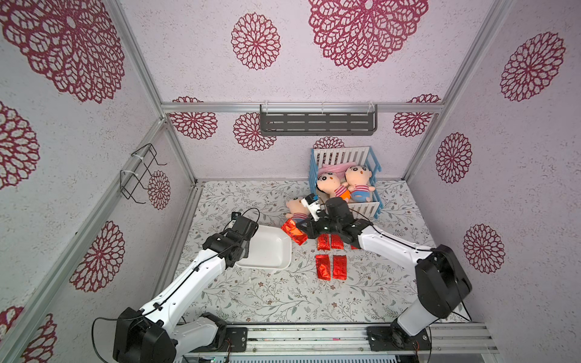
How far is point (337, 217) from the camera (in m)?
0.691
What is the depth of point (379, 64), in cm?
84.6
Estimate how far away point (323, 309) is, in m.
0.821
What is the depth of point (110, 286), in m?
0.705
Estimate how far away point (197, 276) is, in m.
0.483
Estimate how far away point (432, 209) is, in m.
1.089
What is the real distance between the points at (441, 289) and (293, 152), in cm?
86.5
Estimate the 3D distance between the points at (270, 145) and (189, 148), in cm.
40.0
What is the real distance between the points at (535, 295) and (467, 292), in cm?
35.0
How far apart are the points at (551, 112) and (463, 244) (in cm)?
49.7
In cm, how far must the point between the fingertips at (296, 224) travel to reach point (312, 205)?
12.0
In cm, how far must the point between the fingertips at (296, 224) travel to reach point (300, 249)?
17.5
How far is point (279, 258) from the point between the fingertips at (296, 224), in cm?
18.8
